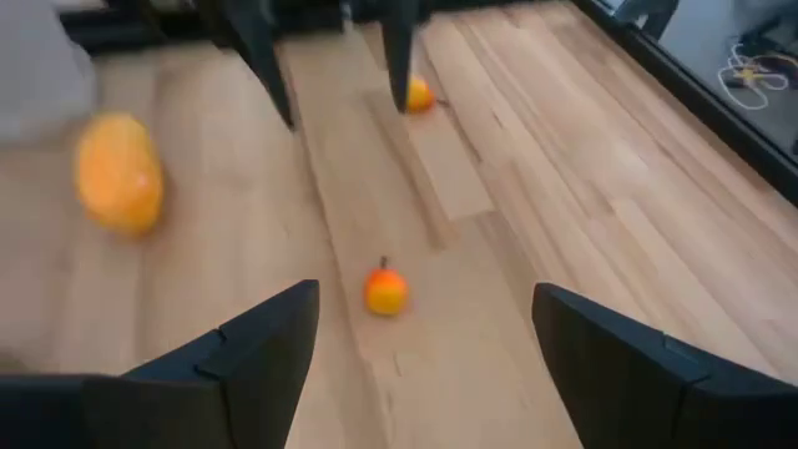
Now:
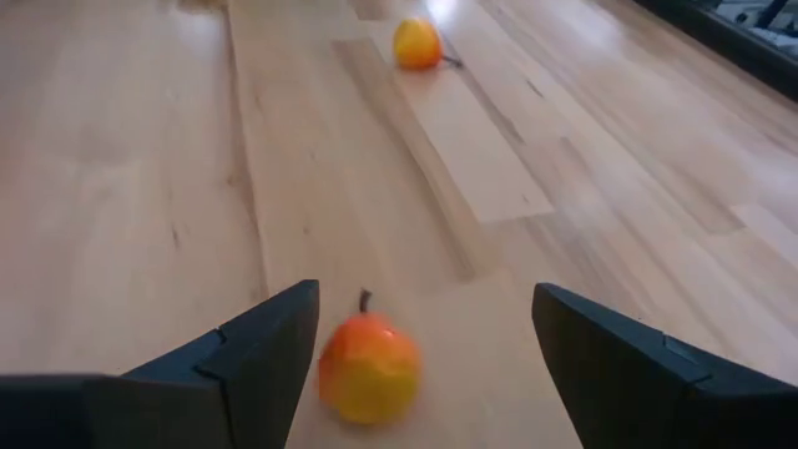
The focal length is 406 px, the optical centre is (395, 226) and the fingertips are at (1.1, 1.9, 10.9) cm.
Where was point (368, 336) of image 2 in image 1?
[384, 277]
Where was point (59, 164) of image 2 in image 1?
[218, 189]
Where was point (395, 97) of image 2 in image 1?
[402, 134]
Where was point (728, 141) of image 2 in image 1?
[627, 152]
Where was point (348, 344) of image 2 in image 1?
[375, 281]
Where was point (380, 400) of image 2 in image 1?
[389, 304]
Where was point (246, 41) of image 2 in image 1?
[307, 103]
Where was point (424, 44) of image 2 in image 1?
[423, 94]
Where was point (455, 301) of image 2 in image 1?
[431, 261]
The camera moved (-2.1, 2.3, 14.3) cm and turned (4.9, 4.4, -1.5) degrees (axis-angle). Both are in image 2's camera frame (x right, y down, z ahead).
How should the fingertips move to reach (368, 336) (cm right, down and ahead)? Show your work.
In image 1: (384, 277)
Lens distortion: small, but there's too little parallax to triangulate reliably
Depth by eye: about 11.4 cm
Right of the camera = (x - centre x) * depth / focal length = (368 - 395) * 11.4 / 406 = -0.8 cm
Down from the camera = (y - centre y) * depth / focal length = (336 - 226) * 11.4 / 406 = 3.1 cm
From the fingertips = (right, down, depth) - fingertips = (-0.8, 3.1, 11.4) - (1.1, 1.9, 10.9) = (-1.9, 1.2, 0.5) cm
Would the fingertips close on that exact spot? maybe
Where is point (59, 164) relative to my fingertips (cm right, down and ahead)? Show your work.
In image 1: (218, 189)
Lens distortion: small
Without the rotation = (218, 189) rotated by (-4.9, -4.4, 1.5) degrees = (181, 218)
Shift in x = 181 - 59 = 122 px
Pixels from centre = 181 - 395 = -214 px
Depth = (focal length * move right - pixels from centre * move ahead) / shift = (406 * (-2.1) - (-214) * 14.3) / 122 = (-852.6 - (-3060.2)) / 122 = 2207.6 / 122 = 18.1 cm
Right of the camera: about -15.2 cm
Down from the camera: about -2.8 cm
From the fingertips = (right, down, depth) - fingertips = (-15.2, -2.8, 18.1) - (1.1, 1.9, 10.9) = (-16.3, -4.7, 7.2) cm
Would the fingertips close on that exact spot? no
